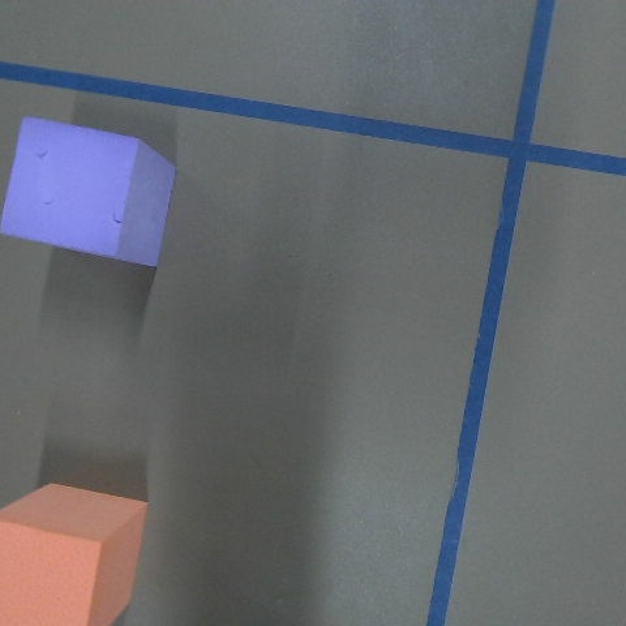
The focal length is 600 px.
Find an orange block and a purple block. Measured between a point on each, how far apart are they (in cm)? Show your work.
Orange block: at (60, 551), depth ≈ 29.4 cm
Purple block: at (89, 189), depth ≈ 29.7 cm
Difference across the image ≈ 17.8 cm
Depth difference = 29.7 - 29.4 = 0.3 cm
Straight-line distance = √(difference across the image² + depth difference²) = √(17.8² + 0.3²) = 17.8 cm
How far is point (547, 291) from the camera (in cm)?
34.6
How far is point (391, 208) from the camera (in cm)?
35.0
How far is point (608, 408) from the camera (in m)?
0.343
